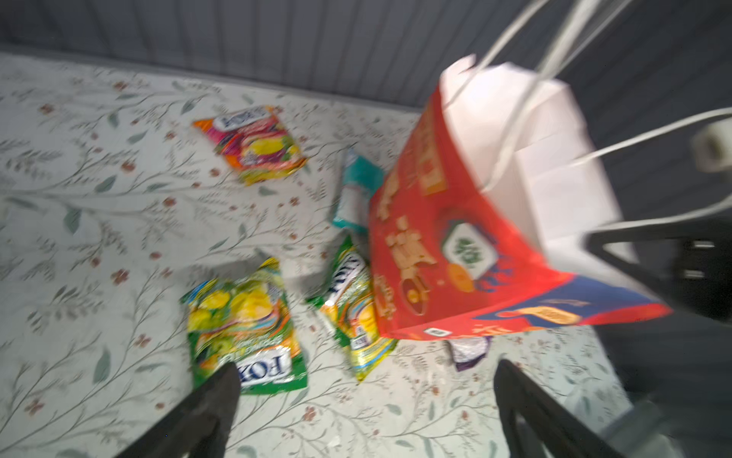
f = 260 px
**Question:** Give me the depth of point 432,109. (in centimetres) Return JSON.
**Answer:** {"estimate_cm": 21.1}

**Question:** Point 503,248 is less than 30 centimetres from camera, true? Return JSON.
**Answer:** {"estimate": true}

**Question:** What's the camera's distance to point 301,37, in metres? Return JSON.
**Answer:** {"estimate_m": 0.484}

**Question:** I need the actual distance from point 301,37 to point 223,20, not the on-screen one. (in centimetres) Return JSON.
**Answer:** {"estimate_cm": 13.0}

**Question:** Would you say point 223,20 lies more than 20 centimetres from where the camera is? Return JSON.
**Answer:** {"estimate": true}

